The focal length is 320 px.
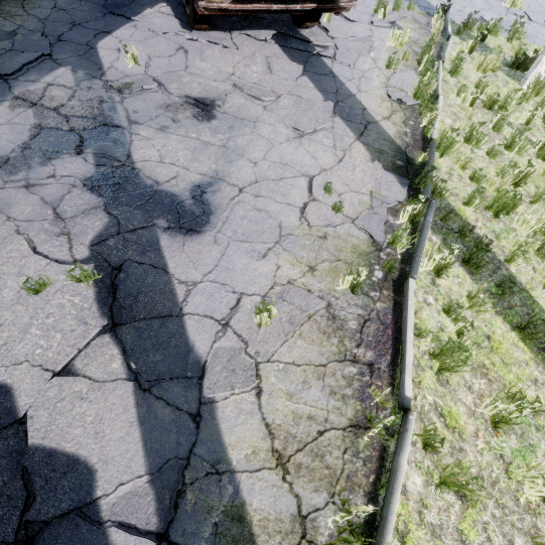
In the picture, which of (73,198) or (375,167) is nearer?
(73,198)

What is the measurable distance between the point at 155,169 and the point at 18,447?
11.1ft

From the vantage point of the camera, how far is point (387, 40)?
734cm

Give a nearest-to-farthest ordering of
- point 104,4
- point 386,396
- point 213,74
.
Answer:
point 386,396
point 213,74
point 104,4

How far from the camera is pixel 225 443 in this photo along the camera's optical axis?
2937 mm

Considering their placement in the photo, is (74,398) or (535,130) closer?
(74,398)

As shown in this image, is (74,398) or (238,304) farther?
(238,304)

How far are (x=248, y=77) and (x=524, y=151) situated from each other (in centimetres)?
516

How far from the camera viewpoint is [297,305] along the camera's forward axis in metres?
3.60

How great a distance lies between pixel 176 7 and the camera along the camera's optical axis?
7.00 m

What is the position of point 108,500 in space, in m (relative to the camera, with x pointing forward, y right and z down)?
(2.69, -1.29, 1.80)

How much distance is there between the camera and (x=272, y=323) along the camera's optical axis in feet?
11.5

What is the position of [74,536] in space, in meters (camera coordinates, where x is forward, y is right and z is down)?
(2.54, -1.46, 1.96)

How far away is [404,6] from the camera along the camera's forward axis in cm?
852

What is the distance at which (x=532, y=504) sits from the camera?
286 centimetres

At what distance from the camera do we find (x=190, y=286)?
145 inches

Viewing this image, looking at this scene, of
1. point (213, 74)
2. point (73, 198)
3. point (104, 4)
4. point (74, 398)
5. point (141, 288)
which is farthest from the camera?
point (104, 4)

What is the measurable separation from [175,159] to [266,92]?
230cm

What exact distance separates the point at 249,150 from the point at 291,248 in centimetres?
188

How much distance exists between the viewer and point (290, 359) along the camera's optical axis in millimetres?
3362

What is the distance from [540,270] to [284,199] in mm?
3674

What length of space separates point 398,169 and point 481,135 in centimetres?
176

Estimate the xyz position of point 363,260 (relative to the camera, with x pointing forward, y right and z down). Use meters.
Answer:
(4.07, 1.17, -0.16)
